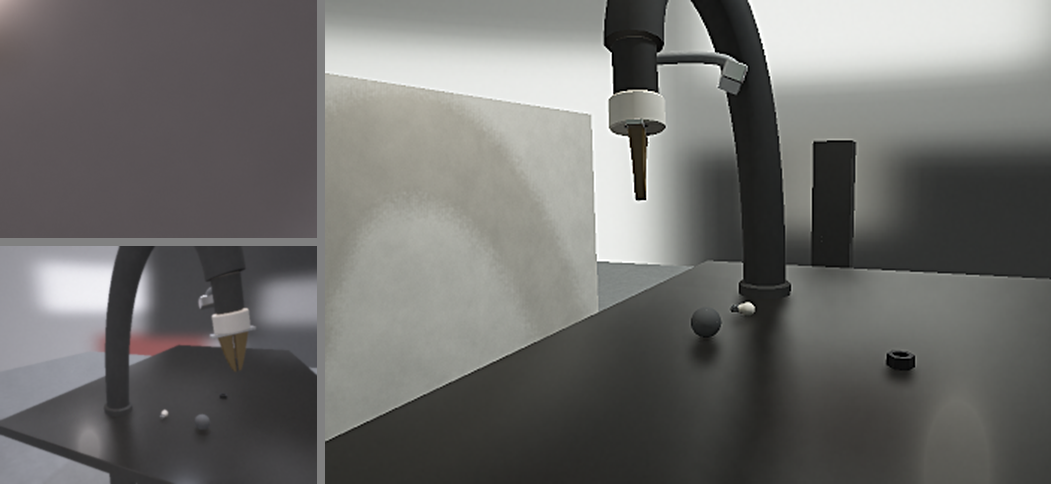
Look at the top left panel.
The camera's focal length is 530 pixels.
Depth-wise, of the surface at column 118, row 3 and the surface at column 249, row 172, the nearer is the surface at column 118, row 3.
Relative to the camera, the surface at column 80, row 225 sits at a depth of 36 cm.
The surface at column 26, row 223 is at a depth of 35 cm.
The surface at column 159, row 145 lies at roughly 36 cm from the camera.
